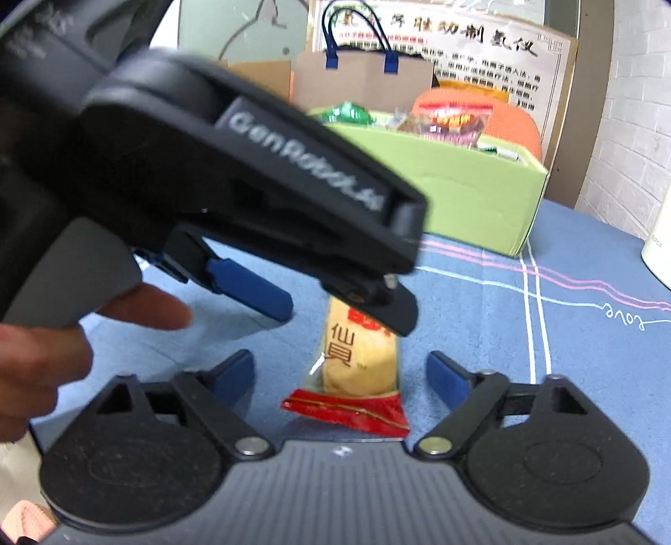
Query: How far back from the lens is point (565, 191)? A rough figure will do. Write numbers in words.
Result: Ninety-one centimetres
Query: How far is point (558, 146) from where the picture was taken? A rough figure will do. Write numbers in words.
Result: Eighty-four centimetres
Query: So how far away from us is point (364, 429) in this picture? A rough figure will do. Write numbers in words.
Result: Fourteen centimetres
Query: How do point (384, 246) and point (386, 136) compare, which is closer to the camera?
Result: Point (384, 246)
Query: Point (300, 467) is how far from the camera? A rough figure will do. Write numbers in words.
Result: Five centimetres
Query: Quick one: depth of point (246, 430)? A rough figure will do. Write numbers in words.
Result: Six centimetres
